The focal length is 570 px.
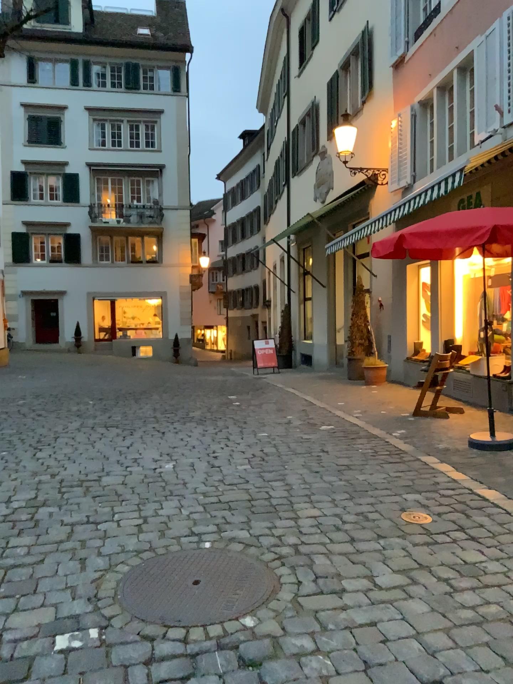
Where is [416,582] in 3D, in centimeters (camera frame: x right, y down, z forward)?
(77, 118, 270)

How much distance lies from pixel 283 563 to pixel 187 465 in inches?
76.9

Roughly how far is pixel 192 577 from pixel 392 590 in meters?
0.94

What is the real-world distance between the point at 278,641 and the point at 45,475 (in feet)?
8.94

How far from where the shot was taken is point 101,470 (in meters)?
4.50

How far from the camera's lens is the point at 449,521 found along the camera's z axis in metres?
3.46

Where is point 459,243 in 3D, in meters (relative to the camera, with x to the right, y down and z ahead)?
(1.68, -0.75, 4.68)

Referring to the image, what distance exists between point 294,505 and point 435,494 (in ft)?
3.34

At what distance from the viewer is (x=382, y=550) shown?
9.98 feet

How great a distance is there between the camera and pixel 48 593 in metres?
2.60

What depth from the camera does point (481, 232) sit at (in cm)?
448

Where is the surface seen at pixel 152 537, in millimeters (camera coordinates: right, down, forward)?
(-581, 1142, 3205)

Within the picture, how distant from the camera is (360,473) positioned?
445 cm

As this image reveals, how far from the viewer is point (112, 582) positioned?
8.84 ft

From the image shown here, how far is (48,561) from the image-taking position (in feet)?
9.55

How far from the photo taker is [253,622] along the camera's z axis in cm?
234
